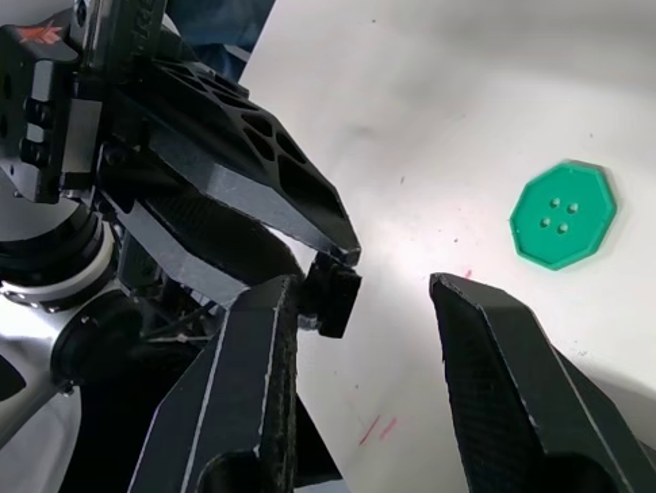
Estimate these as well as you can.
the depth at the spot at (564, 145) in inches?
Answer: Close to 9.3 inches.
From the camera, how far is the tiny dark-grey rectangular stub seen at (337, 304) in inches?
Answer: Approximately 4.2 inches.
depth of the spot at (551, 236)
(Unit: inches)
Answer: Roughly 8.8 inches.
